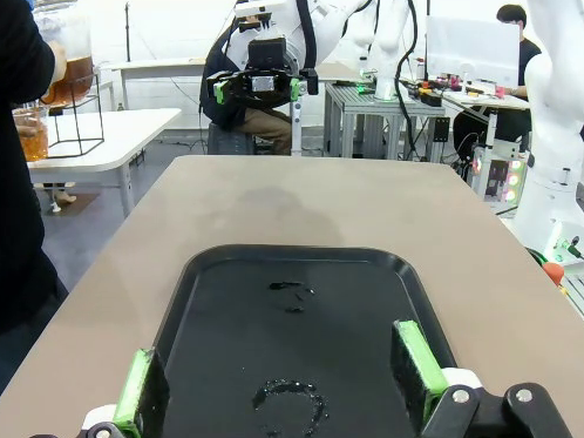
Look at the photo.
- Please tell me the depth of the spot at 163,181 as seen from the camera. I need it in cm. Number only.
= 74.7
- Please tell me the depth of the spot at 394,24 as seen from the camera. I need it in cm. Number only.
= 218.1
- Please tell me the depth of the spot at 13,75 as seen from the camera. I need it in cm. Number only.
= 37.3
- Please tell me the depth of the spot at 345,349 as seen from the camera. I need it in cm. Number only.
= 37.9
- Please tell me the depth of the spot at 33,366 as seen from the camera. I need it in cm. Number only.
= 32.4
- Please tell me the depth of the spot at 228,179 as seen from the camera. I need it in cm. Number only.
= 76.3
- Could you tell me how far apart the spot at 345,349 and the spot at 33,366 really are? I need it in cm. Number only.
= 29.5
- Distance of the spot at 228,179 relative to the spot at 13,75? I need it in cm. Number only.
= 44.0
